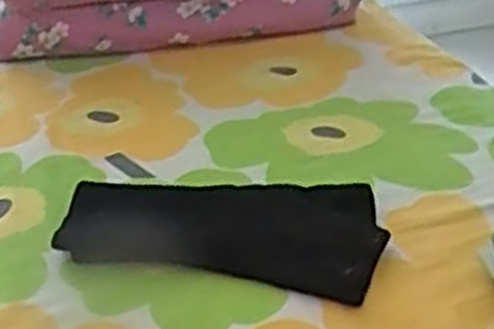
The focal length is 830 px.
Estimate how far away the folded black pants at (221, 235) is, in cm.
97.6
